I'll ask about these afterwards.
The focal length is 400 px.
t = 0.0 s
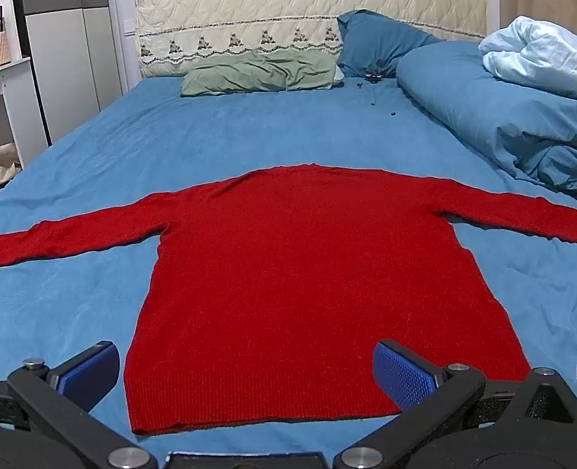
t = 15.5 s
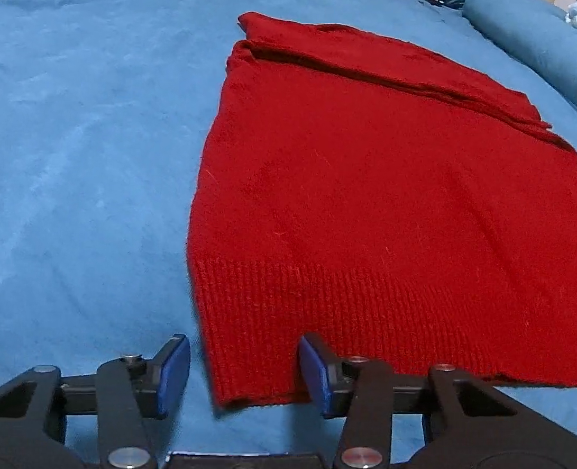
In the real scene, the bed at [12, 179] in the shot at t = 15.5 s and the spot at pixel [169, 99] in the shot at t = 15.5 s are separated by 13.2 cm, point to point.
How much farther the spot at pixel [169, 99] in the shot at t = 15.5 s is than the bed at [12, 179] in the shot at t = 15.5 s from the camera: 9.0 cm.
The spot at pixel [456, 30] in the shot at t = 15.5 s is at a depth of 90.3 cm.
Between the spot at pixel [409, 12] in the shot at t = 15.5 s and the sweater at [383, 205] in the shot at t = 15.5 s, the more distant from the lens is the spot at pixel [409, 12] in the shot at t = 15.5 s.
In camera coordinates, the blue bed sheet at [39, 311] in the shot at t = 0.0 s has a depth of 42.9 cm.
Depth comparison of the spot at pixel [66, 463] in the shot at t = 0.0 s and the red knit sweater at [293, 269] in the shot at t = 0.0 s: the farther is the red knit sweater at [293, 269] in the shot at t = 0.0 s.
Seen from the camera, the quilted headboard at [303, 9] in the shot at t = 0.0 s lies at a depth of 162.5 cm.
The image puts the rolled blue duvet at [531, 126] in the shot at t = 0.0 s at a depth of 68.5 cm.
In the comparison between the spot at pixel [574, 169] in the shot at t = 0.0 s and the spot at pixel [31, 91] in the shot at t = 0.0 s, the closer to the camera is the spot at pixel [574, 169] in the shot at t = 0.0 s.
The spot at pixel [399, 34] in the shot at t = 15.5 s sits 62.9 cm from the camera.
